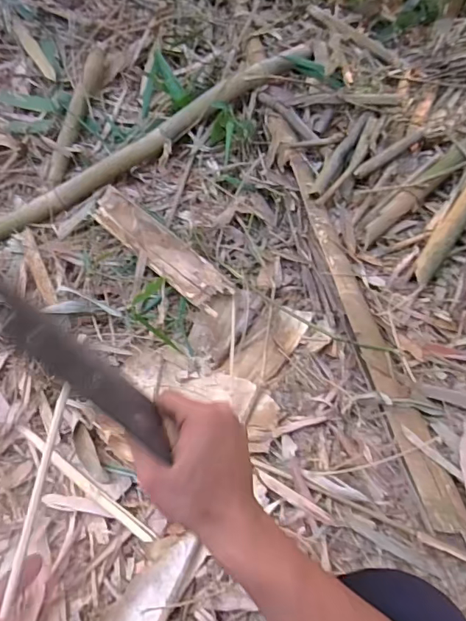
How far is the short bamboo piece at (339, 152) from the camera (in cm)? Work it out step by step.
Edges: (365, 112), (315, 196)
Actual span ~ 26.3 cm
Apparent span = sqrt((365 - 315)**2 + (196 - 112)**2) = 98 px
Focal length ~ 460 px
Depth = focal length * actual span / apparent span = 460 * 26.3 / 98 = 123.4 cm
